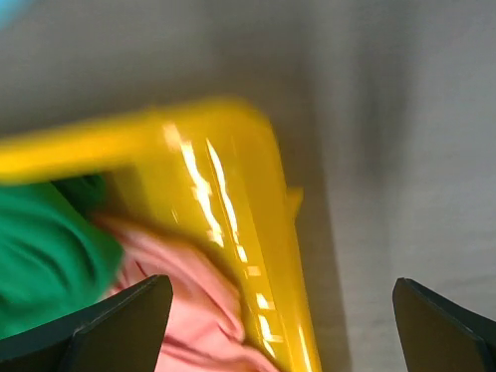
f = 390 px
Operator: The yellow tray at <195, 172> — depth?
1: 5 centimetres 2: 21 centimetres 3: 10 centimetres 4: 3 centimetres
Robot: 2
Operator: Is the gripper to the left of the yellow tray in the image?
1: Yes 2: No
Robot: 2
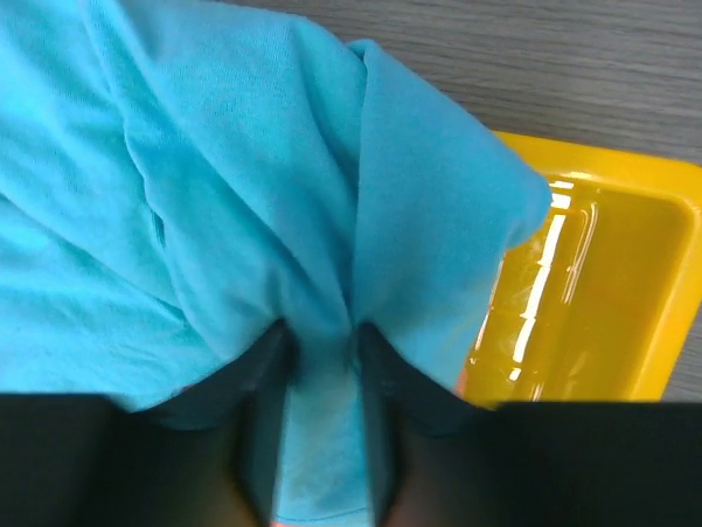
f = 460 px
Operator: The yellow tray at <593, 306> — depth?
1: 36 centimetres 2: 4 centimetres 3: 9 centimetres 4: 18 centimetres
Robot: 4
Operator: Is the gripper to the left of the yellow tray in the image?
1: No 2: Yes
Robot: 2
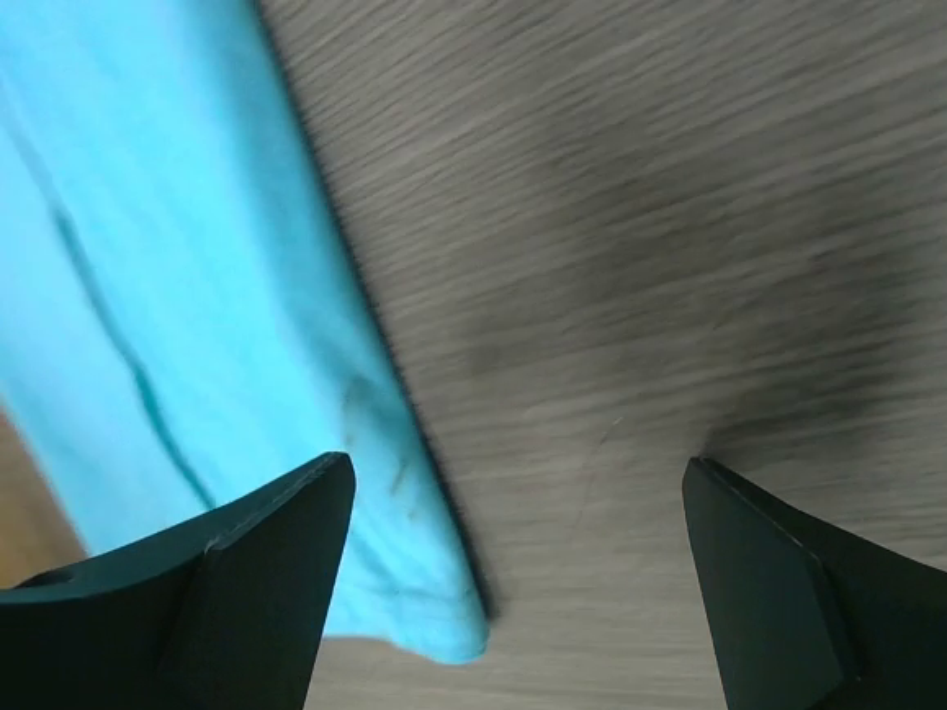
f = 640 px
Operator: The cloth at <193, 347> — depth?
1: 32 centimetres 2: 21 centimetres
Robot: 2
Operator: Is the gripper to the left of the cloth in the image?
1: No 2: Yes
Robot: 1
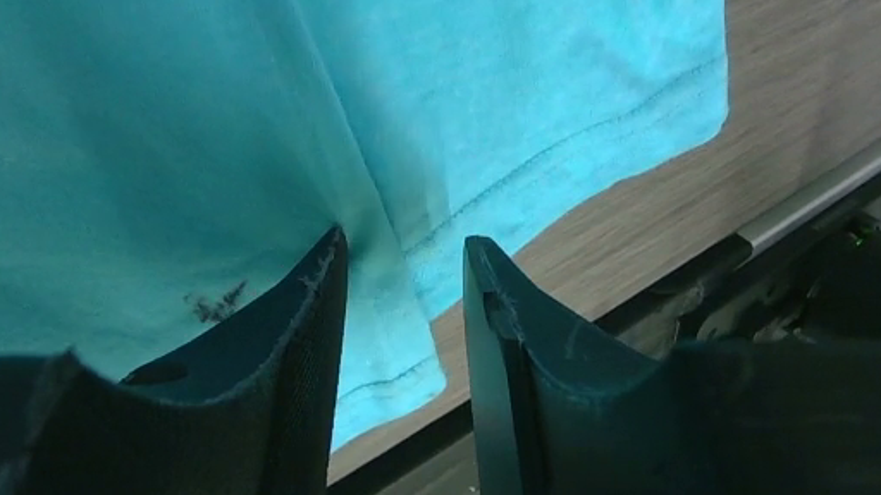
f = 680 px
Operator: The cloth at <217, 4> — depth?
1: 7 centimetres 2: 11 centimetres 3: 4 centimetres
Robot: 2
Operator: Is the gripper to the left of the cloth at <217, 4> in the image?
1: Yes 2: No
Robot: 2
